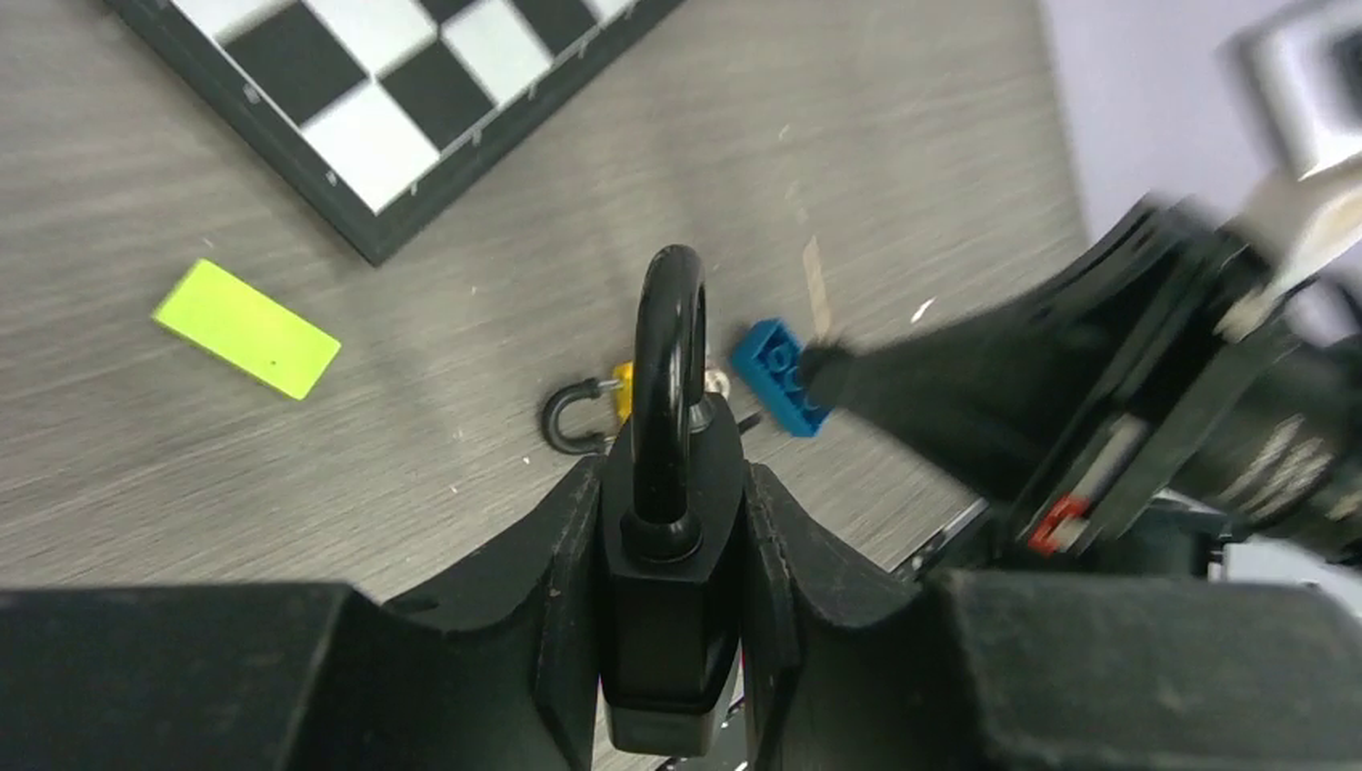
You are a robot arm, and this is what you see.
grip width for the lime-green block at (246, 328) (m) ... 0.025
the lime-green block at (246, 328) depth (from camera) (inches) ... 9.0
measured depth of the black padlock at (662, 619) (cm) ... 10.7
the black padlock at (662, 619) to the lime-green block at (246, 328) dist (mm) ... 195
